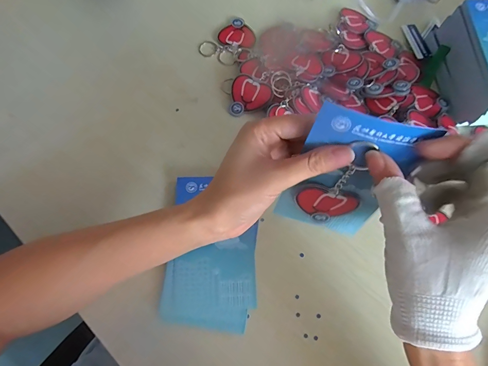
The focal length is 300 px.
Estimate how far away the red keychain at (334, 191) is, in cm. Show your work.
Edges: (307, 213), (378, 146)
Physical size ≈ 7.6 cm
Size in pixels = sqrt((378 - 307)^2 + (213 - 146)^2) = 98 px
Distance = focal length * physical size / size in pixels = 300 * 7.6 / 98 = 23.3 cm
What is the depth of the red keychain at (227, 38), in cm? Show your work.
Edges: (201, 55), (244, 22)
Physical size ≈ 7.3 cm
Size in pixels = sqrt((244 - 201)^2 + (55 - 22)^2) = 54 px
Distance = focal length * physical size / size in pixels = 300 * 7.3 / 54 = 40.6 cm
